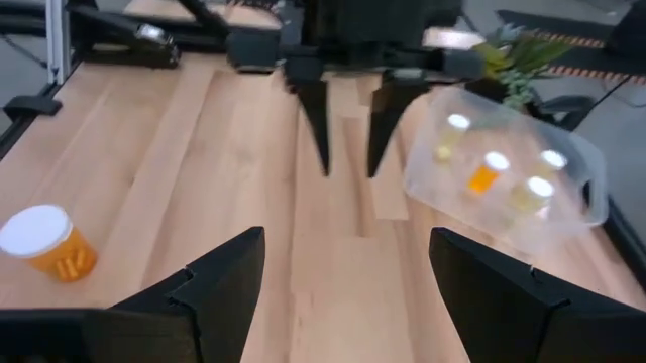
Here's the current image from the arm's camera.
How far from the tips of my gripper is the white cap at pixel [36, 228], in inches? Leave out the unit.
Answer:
10.8
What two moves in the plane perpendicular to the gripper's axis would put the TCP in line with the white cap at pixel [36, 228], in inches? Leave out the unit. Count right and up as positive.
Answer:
(-9.2, -2.6)
